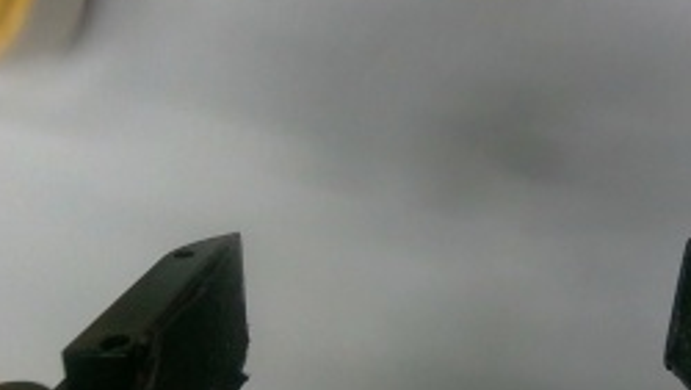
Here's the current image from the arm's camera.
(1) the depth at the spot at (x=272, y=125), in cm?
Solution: 16.3 centimetres
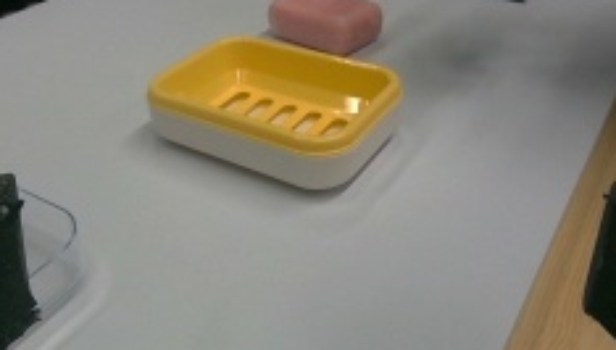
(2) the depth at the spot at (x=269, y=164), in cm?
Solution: 29.3 centimetres
